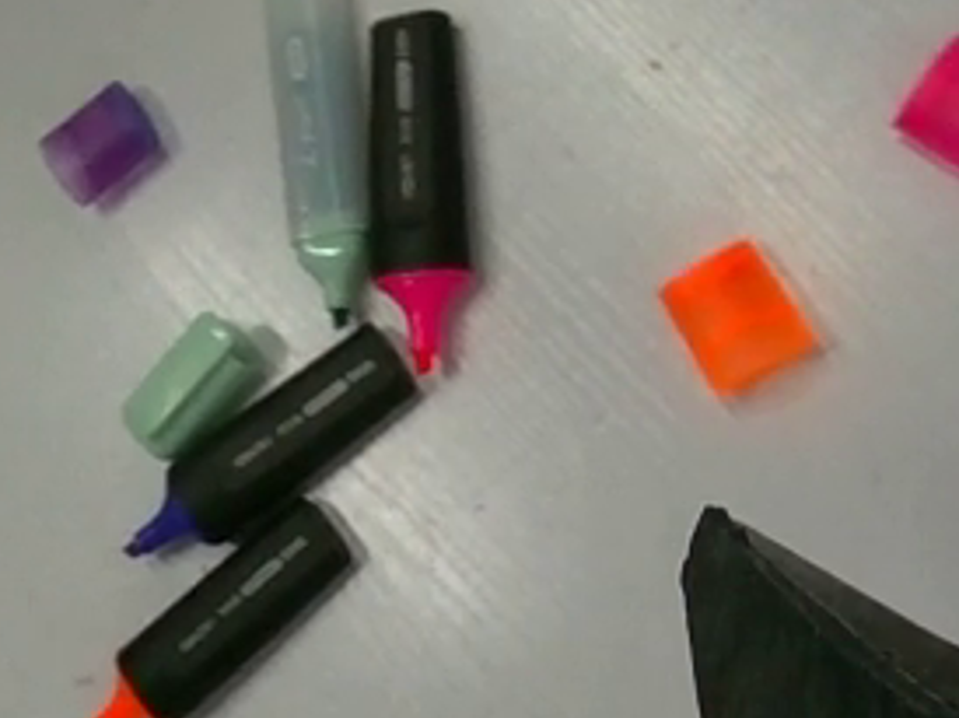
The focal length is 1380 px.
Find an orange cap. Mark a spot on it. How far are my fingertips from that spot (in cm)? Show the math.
Where the fingertips would meet: at (285, 552), depth ≈ 14.9 cm
Orange cap: at (740, 320), depth ≈ 33.1 cm
Ahead = object depth - fingertip depth = 33.1 - 14.9 = 18.2 cm
Right of the fingertips ≈ 10.3 cm
Down from the fingertips ≈ -3.3 cm
Straight-line distance = √(ahead² + right² + down²) = √(18.2² + 10.3² + (-3.3)²) = 21.2 cm
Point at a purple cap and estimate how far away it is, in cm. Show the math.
Pixel: (103, 145)
Opposite edges: (60, 183), (147, 113)
Apparent span = √((147 - 60)² + (183 - 113)²) = 112 px
Real span ≈ 3.4 cm
Distance = focal length × real span / apparent span = 1380 × 3.4 / 112 = 41.9 cm
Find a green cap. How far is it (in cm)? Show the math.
Pixel: (211, 369)
Opposite edges: (140, 441), (243, 337)
Apparent span = √((243 - 140)² + (441 - 337)²) = 146 px
Real span ≈ 4.3 cm
Distance = focal length × real span / apparent span = 1380 × 4.3 / 146 = 40.6 cm
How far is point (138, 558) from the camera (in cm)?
41.0
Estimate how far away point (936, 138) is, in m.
0.317
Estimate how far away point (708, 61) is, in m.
0.350
